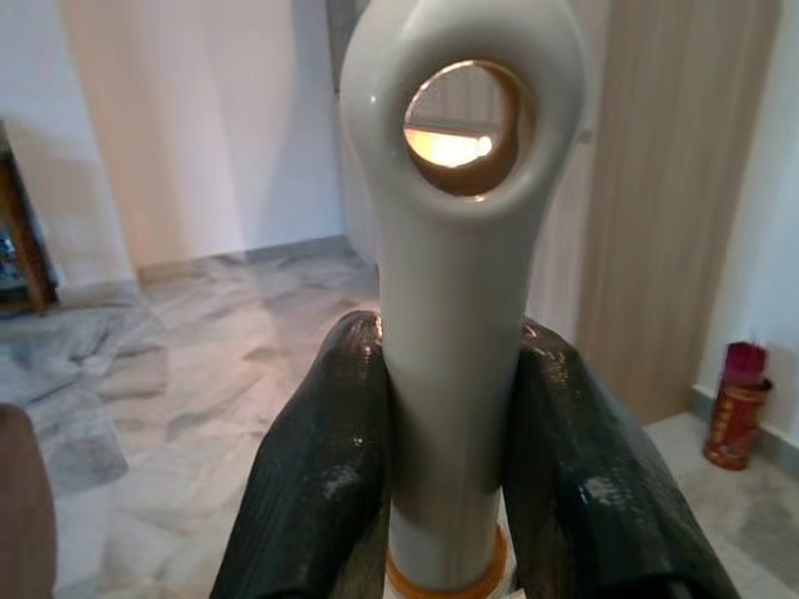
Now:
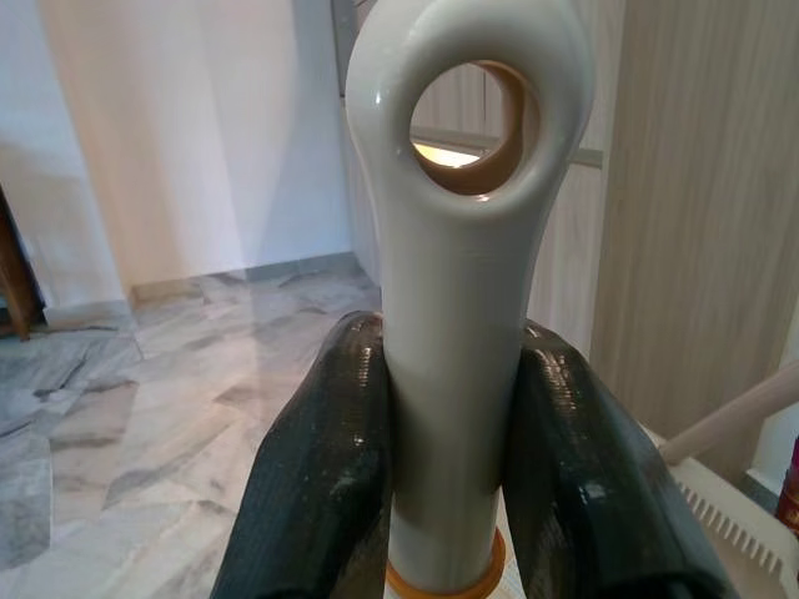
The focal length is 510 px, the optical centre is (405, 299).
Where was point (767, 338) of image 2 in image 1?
[705, 277]
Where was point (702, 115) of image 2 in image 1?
[658, 106]
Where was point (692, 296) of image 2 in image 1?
[652, 242]
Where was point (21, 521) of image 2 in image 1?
[96, 453]
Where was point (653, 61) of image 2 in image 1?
[626, 67]
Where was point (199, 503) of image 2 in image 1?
[251, 434]
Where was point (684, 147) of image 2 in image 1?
[647, 130]
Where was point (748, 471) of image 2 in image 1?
[693, 385]
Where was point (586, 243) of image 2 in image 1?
[577, 201]
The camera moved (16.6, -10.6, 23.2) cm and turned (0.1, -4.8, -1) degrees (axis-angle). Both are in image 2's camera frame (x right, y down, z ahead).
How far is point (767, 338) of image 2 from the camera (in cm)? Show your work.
Match in image 1: (705, 277)
Lens distortion: small
Without the rotation = (705, 277) rotated by (-0.1, 4.8, 1) degrees = (766, 283)
Parallax in y = 283 - 338 = -55 px
Pixels from centre = 283 - 299 = -16 px
Depth = (focal length * move down - pixels from centre * move ahead) / parallax = (510 * (-10.6) - (-16) * 23.2) / (-55) = (-5406 - (-371.2)) / (-55) = -5034.8 / (-55) = 91.5 cm
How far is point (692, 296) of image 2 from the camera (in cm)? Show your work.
Match in image 1: (652, 242)
Lens distortion: small
Without the rotation = (652, 242) rotated by (-0.1, 4.8, 1) degrees = (708, 245)
Parallax in y = 245 - 296 = -51 px
Pixels from centre = 245 - 299 = -54 px
Depth = (focal length * move down - pixels from centre * move ahead) / parallax = (510 * (-10.6) - (-54) * 23.2) / (-51) = (-5406 - (-1252.8)) / (-51) = -4153.2 / (-51) = 81.4 cm
